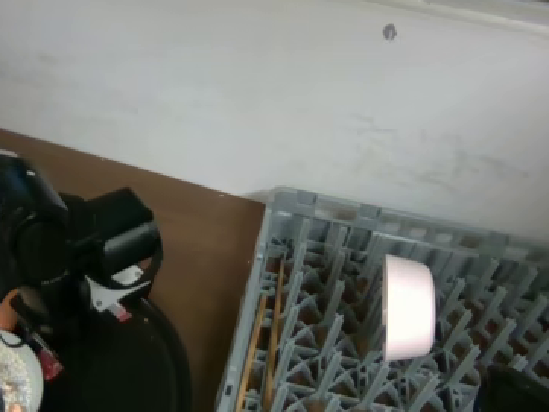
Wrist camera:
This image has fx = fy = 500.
Measured in 3D, the distance from pixel (140,15) to the white wall near (207,73) is thirteen centimetres.
The distance from the camera to the white wall near (207,73) is seventy-five centimetres.
The distance between the lens and pixel (394,391) is sixty centimetres.
Measured from the camera, pixel (362,172) is seventy-nine centimetres away.
From pixel (394,391) to pixel (285,31) it is forty-nine centimetres.
The estimated depth of pixel (174,6) from the camera is seventy centimetres.
